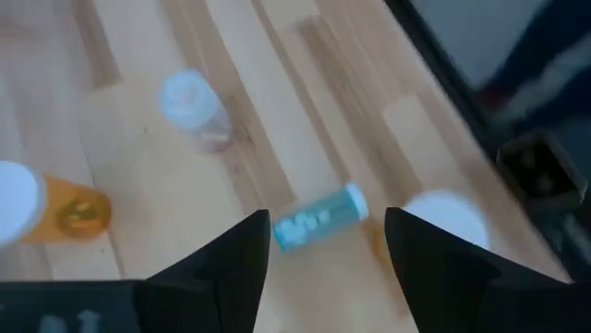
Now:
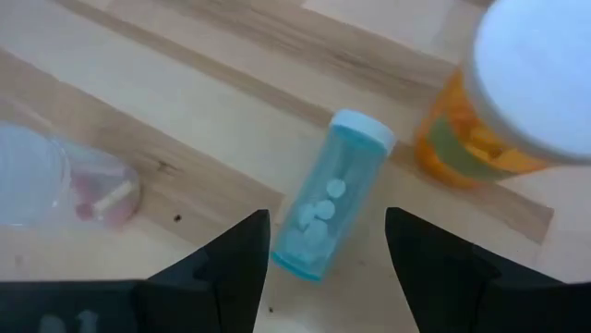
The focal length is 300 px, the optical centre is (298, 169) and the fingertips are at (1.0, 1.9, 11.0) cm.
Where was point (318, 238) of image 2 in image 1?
[298, 231]
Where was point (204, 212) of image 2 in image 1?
[252, 177]
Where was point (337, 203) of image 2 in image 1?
[319, 224]
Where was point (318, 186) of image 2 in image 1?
[316, 210]
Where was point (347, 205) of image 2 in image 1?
[323, 229]
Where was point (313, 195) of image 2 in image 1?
[310, 210]
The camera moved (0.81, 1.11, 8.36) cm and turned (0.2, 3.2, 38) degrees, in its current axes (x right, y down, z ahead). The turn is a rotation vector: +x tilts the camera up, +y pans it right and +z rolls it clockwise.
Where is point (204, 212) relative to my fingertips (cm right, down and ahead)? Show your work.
Match in image 1: (252, 177)
Lens distortion: small
With the camera's turn undone = (252, 177) rotated by (-0.2, -3.2, -38) degrees = (251, 210)
Shift in x = 251 - 204 = 47 px
Pixels from centre = 251 - 298 = -47 px
Depth = (focal length × move right - pixels from centre × move ahead) / shift = (300 × 0.81 - (-47) × 8.36) / 47 = (243 - (-392.92)) / 47 = 635.92 / 47 = 13.5 cm
Right of the camera = (x - centre x) × depth / focal length = (204 - 298) × 13.5 / 300 = -4.2 cm
Down from the camera = (y - centre y) × depth / focal length = (212 - 169) × 13.5 / 300 = 1.9 cm
From the fingertips = (right, down, depth) - fingertips = (-4.2, 1.9, 13.5) - (1.0, 1.9, 11.0) = (-5.2, 0.0, 2.5) cm
Would the fingertips close on that exact spot? no
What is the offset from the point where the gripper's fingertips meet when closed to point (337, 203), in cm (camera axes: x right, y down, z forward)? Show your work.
Match in image 1: (319, 224)
Lens distortion: small
With the camera's turn undone = (319, 224) rotated by (-0.2, -3.2, -38) degrees = (333, 206)
Shift in x = 333 - 337 = -4 px, too small to triangulate
Estimated depth ≈ 11.5 cm
Right of the camera = (x - centre x) × depth / focal length = (337 - 298) × 11.5 / 300 = 1.5 cm
Down from the camera = (y - centre y) × depth / focal length = (203 - 169) × 11.5 / 300 = 1.3 cm
From the fingertips = (right, down, depth) - fingertips = (1.5, 1.3, 11.5) - (1.0, 1.9, 11.0) = (0.5, -0.6, 0.5) cm
Would the fingertips close on that exact spot? maybe
